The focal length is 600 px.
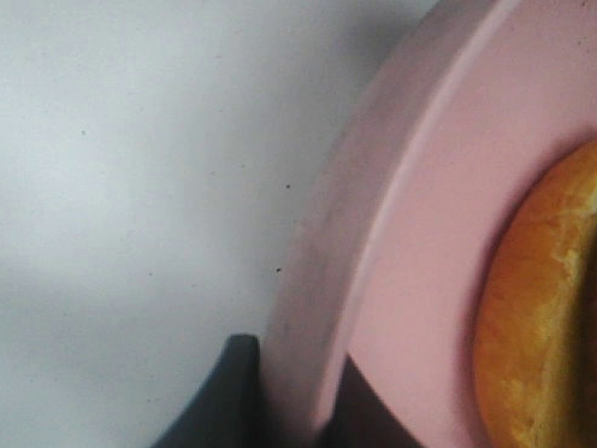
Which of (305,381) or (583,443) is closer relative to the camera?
(305,381)

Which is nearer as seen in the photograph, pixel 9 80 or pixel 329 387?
pixel 329 387

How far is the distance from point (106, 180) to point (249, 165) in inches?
1.97

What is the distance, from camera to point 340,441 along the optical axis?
0.269 feet

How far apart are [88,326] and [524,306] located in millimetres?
133

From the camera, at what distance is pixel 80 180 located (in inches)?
6.95

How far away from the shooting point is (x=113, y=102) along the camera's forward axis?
0.573 ft

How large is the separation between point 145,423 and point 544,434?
14.3 cm

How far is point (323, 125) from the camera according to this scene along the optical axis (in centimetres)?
22.1

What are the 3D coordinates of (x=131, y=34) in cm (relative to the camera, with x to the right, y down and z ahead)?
(-4.7, -5.4, 17.1)

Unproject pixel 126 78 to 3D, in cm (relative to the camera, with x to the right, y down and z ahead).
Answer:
(-5.0, -4.2, 17.4)

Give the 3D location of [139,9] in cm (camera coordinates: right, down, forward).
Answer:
(-4.5, -6.0, 17.0)

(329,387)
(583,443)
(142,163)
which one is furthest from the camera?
(142,163)

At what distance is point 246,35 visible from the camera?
0.191 meters

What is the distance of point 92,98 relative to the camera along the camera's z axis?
0.171 m

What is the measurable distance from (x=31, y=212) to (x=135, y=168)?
33 mm

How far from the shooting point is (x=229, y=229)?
0.697 feet

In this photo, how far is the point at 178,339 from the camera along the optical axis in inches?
8.55

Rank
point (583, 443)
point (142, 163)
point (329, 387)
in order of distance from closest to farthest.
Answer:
1. point (329, 387)
2. point (583, 443)
3. point (142, 163)

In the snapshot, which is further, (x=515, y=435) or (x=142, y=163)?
(x=142, y=163)

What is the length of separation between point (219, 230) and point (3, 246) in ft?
0.227

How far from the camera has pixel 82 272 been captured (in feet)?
0.614

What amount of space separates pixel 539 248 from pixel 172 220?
4.45 inches
